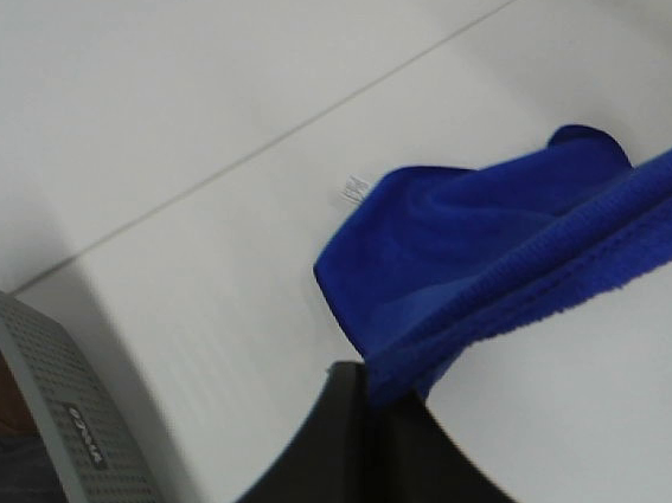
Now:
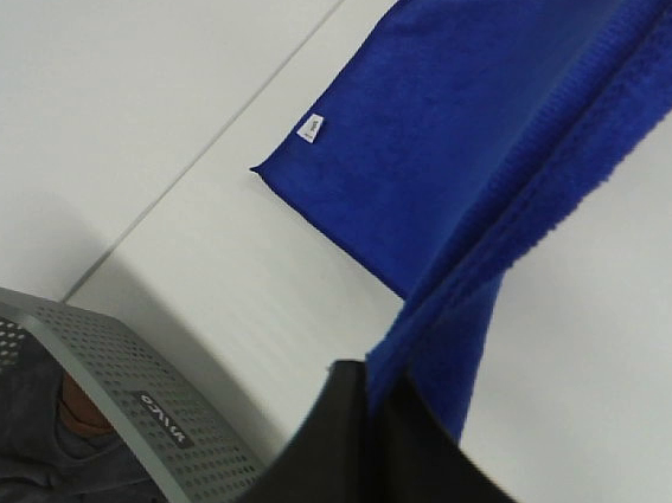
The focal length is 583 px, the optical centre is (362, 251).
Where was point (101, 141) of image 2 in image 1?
[96, 154]
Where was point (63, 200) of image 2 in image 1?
[42, 199]
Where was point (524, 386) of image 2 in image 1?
hidden
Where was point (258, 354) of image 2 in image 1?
[189, 393]
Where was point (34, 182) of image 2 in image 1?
[19, 175]
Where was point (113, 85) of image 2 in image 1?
[123, 108]
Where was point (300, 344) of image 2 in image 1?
[231, 394]
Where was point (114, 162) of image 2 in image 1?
[103, 177]
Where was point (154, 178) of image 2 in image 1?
[137, 202]
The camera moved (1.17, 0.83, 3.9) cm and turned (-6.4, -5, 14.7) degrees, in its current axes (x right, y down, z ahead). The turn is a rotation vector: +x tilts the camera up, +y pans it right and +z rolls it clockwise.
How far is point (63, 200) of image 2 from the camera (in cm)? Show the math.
Match in image 1: (42, 199)
Lens distortion: small
Corrected for the turn = (42, 199) rotated by (6.4, 5, -14.7) degrees = (92, 211)
Parallax in x = 92 - 63 = 29 px
Pixels from centre = 92 - 362 = -270 px
Depth = (focal length × move right - pixels from centre × move ahead) / parallax = (583 × 1.17 - (-270) × 3.9) / 29 = (682.11 - (-1053)) / 29 = 1735.11 / 29 = 59.8 cm
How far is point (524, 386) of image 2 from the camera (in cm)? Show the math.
Match in image 1: hidden, so can't triangulate
Depth ≈ 45.5 cm
